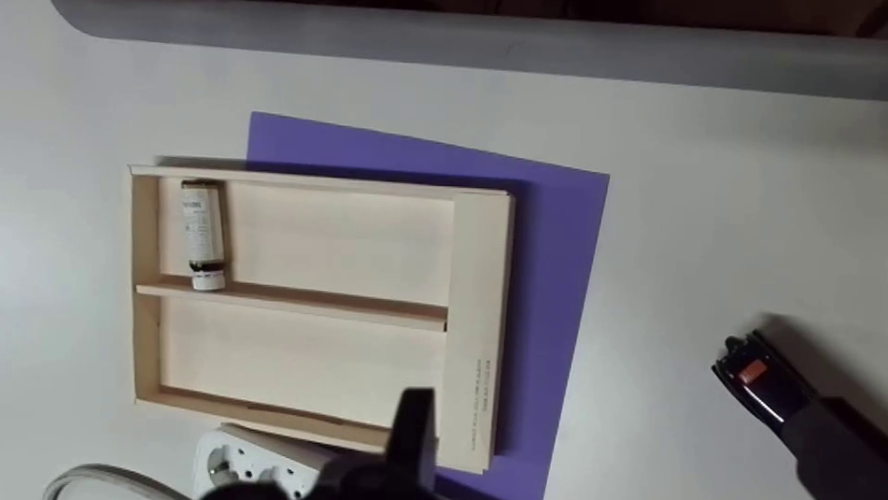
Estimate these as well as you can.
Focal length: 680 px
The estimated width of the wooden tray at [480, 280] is 183 mm.
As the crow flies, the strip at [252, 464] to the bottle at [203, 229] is 175 mm.
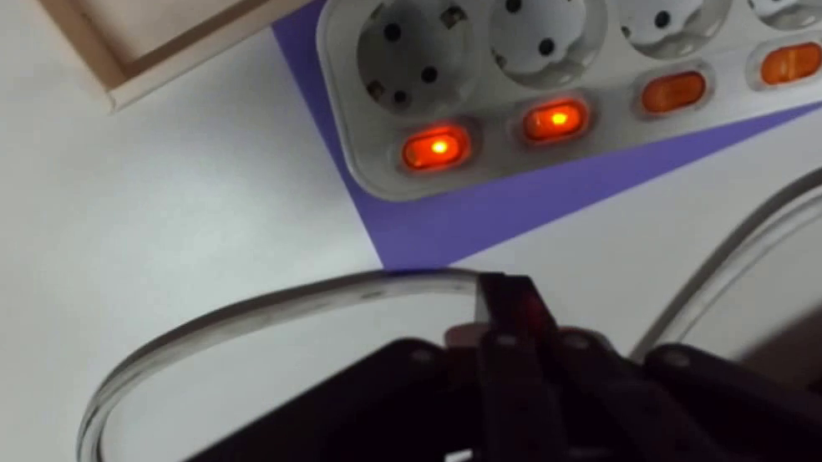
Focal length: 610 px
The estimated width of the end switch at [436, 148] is 14 mm.
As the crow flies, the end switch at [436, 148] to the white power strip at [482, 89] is 24 mm.
